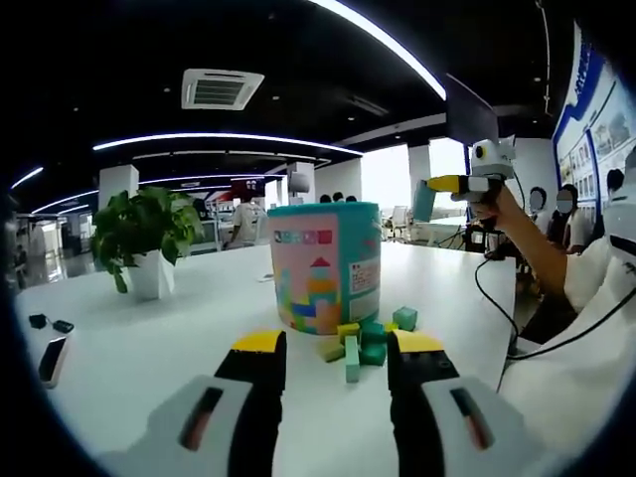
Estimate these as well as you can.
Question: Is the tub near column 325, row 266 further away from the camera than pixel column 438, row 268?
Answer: No.

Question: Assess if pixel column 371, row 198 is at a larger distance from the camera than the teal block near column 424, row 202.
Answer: Yes.

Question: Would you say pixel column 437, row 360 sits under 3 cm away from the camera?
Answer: No.

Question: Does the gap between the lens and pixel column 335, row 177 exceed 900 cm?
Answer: No.

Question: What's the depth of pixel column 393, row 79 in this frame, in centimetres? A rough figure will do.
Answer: About 238 cm from the camera.

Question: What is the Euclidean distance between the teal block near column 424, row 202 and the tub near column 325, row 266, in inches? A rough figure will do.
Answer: The distance is about 7 in.

